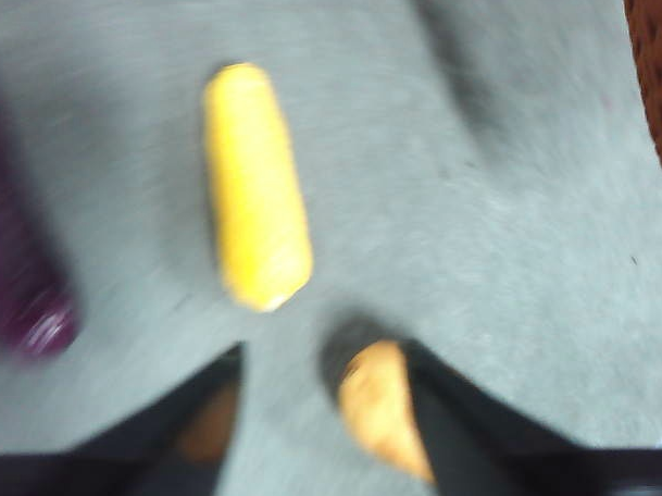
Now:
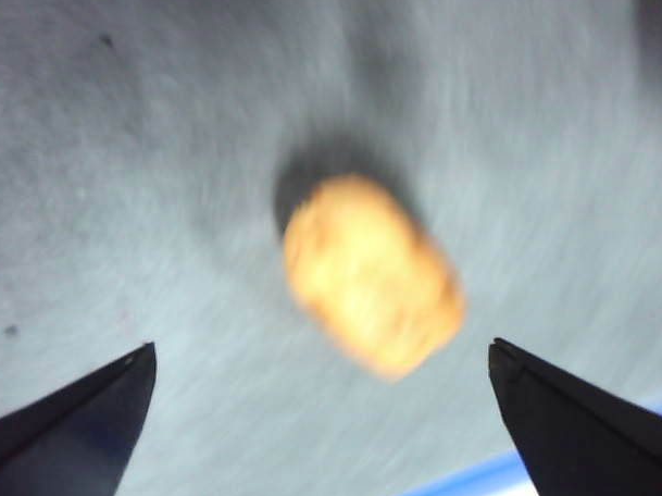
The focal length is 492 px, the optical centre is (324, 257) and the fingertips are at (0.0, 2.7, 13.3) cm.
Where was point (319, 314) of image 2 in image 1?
[386, 451]
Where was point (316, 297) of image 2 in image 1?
[383, 437]
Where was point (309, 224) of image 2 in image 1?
[358, 386]
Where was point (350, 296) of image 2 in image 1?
[407, 430]
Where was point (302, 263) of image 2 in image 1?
[362, 415]
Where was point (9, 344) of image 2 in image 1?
out of view
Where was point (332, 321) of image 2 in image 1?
[398, 454]
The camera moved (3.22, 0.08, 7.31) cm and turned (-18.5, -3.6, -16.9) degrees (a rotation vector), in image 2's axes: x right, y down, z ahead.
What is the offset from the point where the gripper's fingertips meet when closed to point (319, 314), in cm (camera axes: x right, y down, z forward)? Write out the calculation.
In image 1: (386, 451)
Lens distortion: small
With the camera's turn undone = (386, 451) rotated by (18.5, 3.6, 16.9) degrees = (379, 299)
Disparity in x = 379 - 319 = 60 px
Pixels from centre = 379 - 324 = 55 px
Depth = (focal length * move right - pixels from centre * move ahead) / disparity = (492 * 3.22 - 55 * 7.31) / 60 = (1584.24 - 402.05) / 60 = 1182.19 / 60 = 19.7 cm
Right of the camera = (x - centre x) * depth / focal length = (319 - 324) * 19.7 / 492 = -0.2 cm
Down from the camera = (y - centre y) * depth / focal length = (314 - 257) * 19.7 / 492 = 2.3 cm
From the fingertips = (right, down, depth) - fingertips = (-0.2, 2.3, 19.7) - (0.0, 2.7, 13.3) = (-0.2, -0.4, 6.4) cm
Between the fingers? no
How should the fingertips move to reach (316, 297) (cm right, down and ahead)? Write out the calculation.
In image 1: (383, 437)
Lens distortion: small
With the camera's turn undone = (383, 437) rotated by (18.5, 3.6, 16.9) degrees = (380, 286)
Disparity in x = 380 - 316 = 64 px
Pixels from centre = 380 - 324 = 56 px
Depth = (focal length * move right - pixels from centre * move ahead) / disparity = (492 * 3.22 - 56 * 7.31) / 64 = (1584.24 - 409.36) / 64 = 1174.88 / 64 = 18.4 cm
Right of the camera = (x - centre x) * depth / focal length = (316 - 324) * 18.4 / 492 = -0.3 cm
Down from the camera = (y - centre y) * depth / focal length = (297 - 257) * 18.4 / 492 = 1.5 cm
From the fingertips = (right, down, depth) - fingertips = (-0.3, 1.5, 18.4) - (0.0, 2.7, 13.3) = (-0.3, -1.2, 5.1) cm
Between the fingers? no
